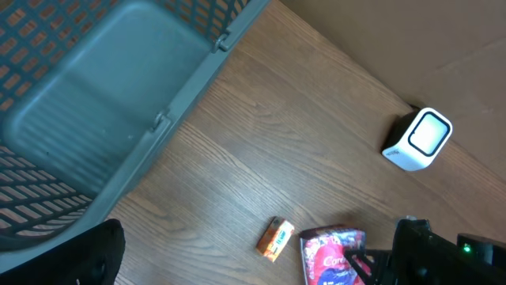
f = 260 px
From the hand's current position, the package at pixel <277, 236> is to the right.
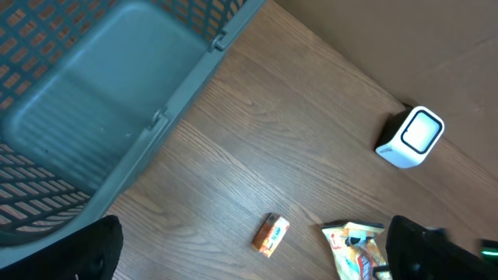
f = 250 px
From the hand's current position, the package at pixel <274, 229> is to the right.
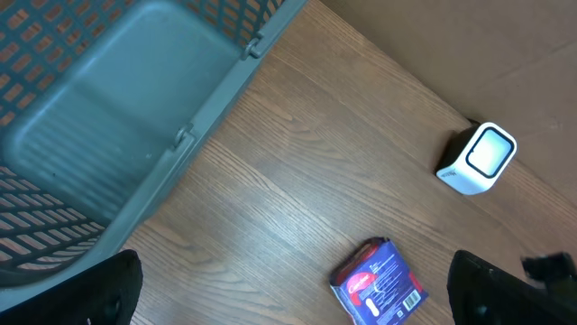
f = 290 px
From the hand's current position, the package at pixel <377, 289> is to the right.
